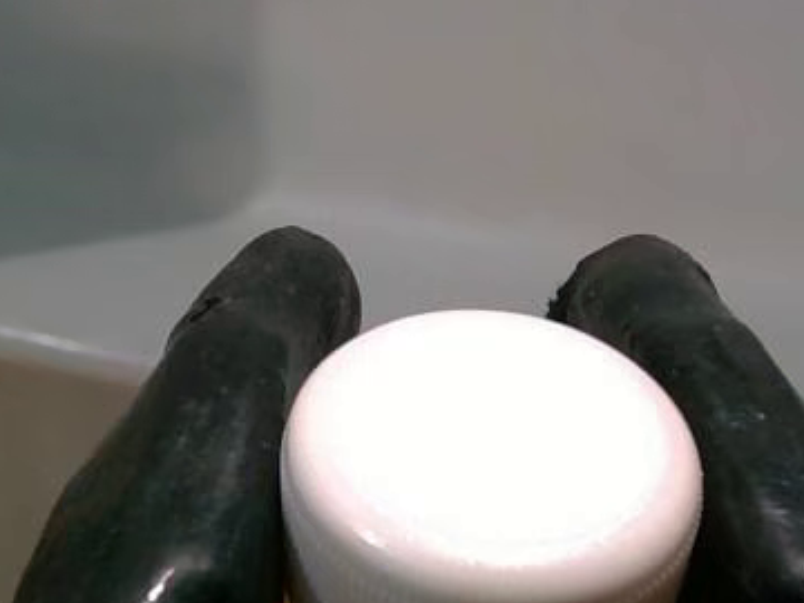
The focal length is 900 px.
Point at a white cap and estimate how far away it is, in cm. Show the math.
Position in the image: (490, 476)
Opposite edges: (289, 540), (693, 540)
Apparent span = 693 − 289 = 404 px
Real span ≈ 2.6 cm
Depth = focal length × real span / apparent span = 900 × 2.6 / 404 = 5.8 cm
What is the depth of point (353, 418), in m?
0.061
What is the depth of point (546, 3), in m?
0.197
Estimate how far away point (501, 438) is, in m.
0.060
